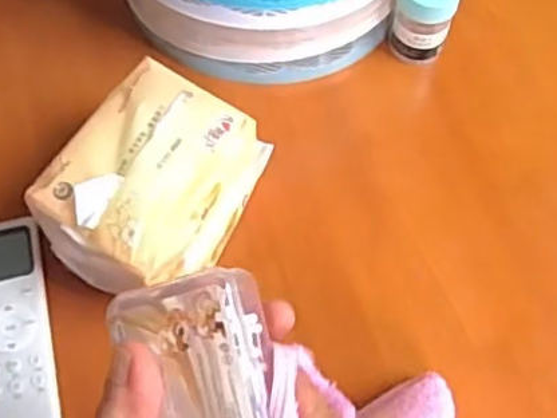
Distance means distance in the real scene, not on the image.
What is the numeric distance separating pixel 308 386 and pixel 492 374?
0.275m

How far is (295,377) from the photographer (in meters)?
0.297

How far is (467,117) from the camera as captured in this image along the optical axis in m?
0.628

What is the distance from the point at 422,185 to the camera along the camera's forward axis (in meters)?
0.592

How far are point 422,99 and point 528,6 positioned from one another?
141 millimetres

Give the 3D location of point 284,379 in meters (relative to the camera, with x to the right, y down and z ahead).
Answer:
(0.004, 0.060, 0.293)

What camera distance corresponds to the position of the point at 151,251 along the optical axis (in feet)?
1.577

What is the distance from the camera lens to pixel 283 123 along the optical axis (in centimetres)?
60.3

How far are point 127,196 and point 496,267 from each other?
0.266 m

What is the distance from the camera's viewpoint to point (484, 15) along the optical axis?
66.6cm

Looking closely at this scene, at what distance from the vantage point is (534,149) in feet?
2.014

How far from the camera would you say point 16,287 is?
546 millimetres

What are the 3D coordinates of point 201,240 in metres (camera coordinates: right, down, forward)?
(-0.047, 0.018, 0.515)

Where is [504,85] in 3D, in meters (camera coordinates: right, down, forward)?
(0.193, -0.106, 0.643)

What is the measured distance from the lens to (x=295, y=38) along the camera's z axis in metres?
0.584
